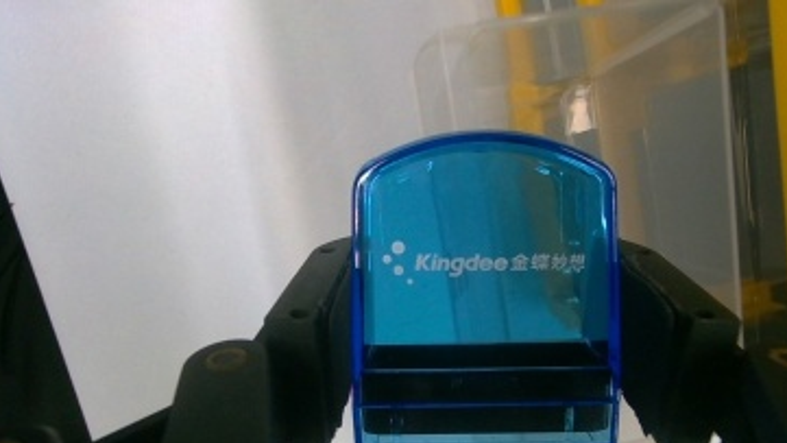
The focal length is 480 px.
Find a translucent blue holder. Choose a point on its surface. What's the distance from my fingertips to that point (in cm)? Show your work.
Where the fingertips would meet: at (479, 289), depth ≈ 11.2 cm
Translucent blue holder: at (485, 265), depth ≈ 8.5 cm
Ahead = object depth − fingertip depth = 8.5 − 11.2 = -2.7 cm
Right of the fingertips ≈ -0.1 cm
Down from the fingertips ≈ -0.6 cm
Straight-line distance = √(ahead² + right² + down²) = √((-2.7)² + (-0.1)² + (-0.6)²) = 2.8 cm
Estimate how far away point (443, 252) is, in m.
0.085
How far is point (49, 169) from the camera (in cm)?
27.9
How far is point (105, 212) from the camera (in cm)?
28.7
